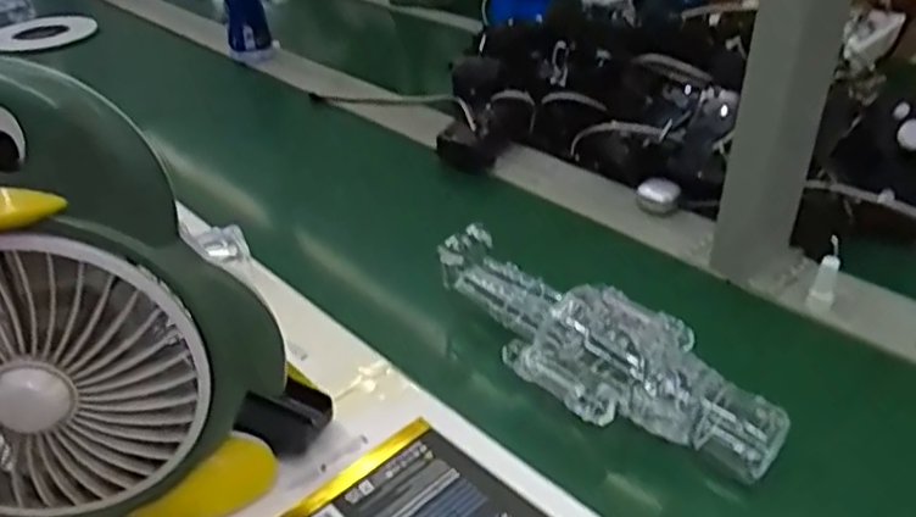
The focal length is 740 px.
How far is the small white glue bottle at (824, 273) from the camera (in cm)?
63.6
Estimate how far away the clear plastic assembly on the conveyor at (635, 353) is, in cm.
57.0
